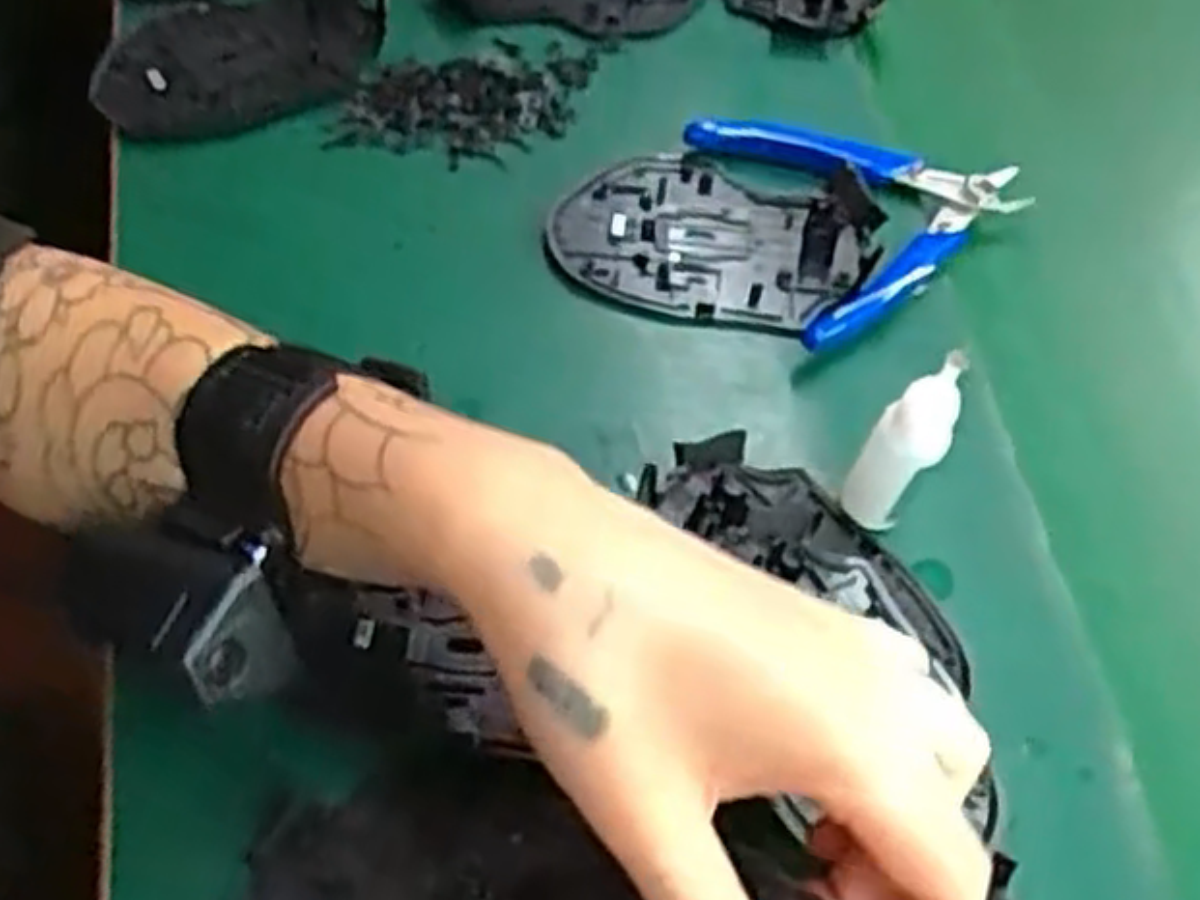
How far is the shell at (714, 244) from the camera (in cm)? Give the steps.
Opposite edges: (547, 216), (876, 263)
Actual size ≈ 12.1 cm
Size in the image = √((876 − 547)² + (263 − 216)²) = 332 px
Focal length ≈ 1340 px
Distance = focal length × actual size ÷ size in the image = 1340 × 12.1 ÷ 332 = 48.8 cm
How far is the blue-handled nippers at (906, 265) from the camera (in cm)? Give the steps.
Opposite edges: (801, 337), (1033, 201)
Actual size ≈ 10.0 cm
Size in the image = √((1033 − 801)² + (337 − 201)²) = 269 px
Distance = focal length × actual size ÷ size in the image = 1340 × 10.0 ÷ 269 = 49.8 cm
